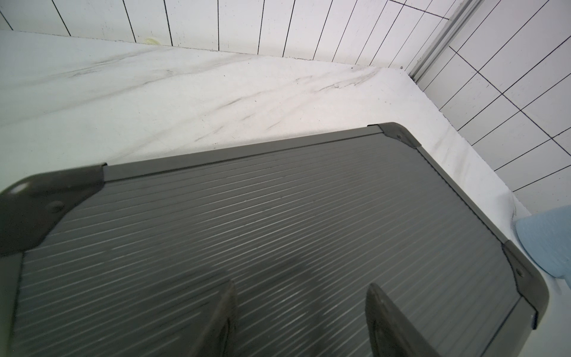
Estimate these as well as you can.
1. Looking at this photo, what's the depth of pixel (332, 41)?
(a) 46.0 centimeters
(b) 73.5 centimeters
a
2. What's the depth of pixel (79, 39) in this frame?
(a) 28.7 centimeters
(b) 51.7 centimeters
a
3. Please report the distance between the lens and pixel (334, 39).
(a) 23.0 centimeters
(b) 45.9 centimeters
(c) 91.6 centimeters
b
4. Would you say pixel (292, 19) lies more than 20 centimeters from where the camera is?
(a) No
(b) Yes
b
